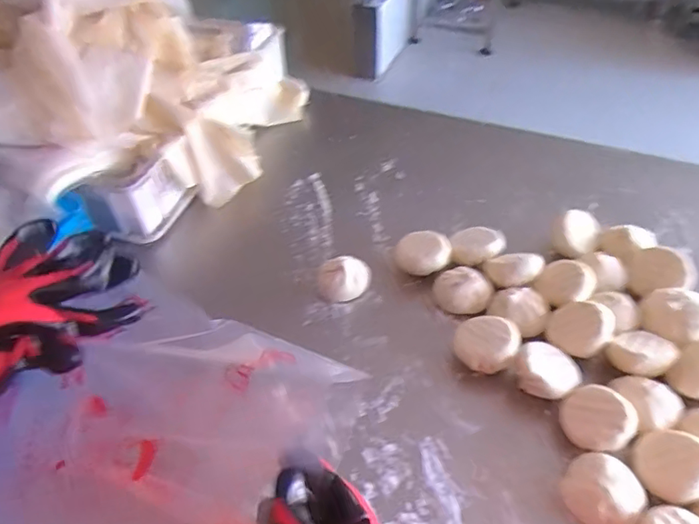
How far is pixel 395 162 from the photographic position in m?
1.00

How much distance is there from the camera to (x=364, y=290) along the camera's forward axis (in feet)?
2.49

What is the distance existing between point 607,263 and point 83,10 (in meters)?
0.96

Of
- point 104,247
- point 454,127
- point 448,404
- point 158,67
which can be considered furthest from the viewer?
point 454,127

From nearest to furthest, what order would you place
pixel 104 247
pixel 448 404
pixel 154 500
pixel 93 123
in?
1. pixel 154 500
2. pixel 104 247
3. pixel 448 404
4. pixel 93 123

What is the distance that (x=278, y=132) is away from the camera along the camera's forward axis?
1.07m

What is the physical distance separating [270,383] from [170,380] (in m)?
0.08

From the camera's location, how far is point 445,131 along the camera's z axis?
1065 mm

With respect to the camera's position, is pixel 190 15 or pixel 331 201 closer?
pixel 331 201

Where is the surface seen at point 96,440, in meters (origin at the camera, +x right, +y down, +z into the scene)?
(-0.189, 0.133, 0.388)

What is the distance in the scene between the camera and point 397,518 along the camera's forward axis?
0.55 meters

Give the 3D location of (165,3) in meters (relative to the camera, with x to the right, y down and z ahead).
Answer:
(-0.356, -0.499, 1.000)

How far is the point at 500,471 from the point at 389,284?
0.985 feet

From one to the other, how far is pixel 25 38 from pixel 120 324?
70.1 centimetres

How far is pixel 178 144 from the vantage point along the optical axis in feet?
2.72

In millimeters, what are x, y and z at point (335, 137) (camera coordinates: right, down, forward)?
(-29, -248, 1031)

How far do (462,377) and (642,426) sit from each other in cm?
20.8

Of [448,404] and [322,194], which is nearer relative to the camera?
[448,404]

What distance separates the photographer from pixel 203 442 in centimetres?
36.8

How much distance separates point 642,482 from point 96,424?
1.789 feet

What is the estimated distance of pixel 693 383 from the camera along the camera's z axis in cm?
60.5

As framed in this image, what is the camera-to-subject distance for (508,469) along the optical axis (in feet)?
1.93

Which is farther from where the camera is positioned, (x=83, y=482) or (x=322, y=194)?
(x=322, y=194)
